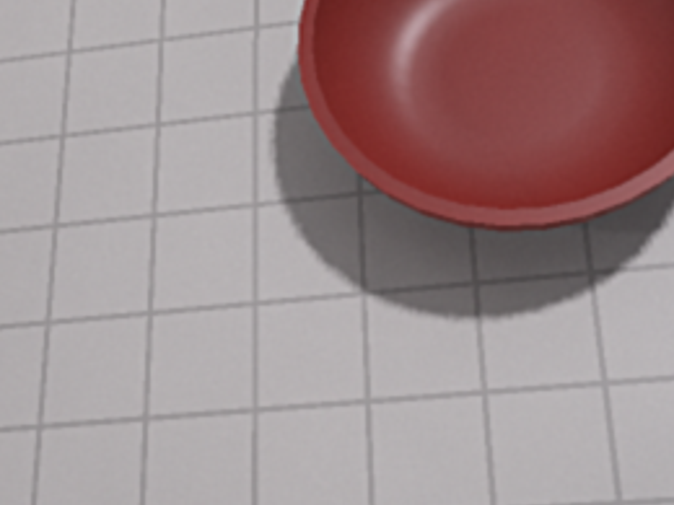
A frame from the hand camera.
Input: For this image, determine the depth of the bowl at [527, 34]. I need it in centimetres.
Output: The depth is 23.0 centimetres.
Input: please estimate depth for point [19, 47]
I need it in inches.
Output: Estimated at 10.1 inches.
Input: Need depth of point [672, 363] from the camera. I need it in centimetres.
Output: The camera is 20.2 centimetres from point [672, 363].
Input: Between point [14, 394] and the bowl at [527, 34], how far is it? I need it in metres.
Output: It comes to 0.127 metres.
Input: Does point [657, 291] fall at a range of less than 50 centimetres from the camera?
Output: Yes.
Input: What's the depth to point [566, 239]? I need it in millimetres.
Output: Close to 215 millimetres.
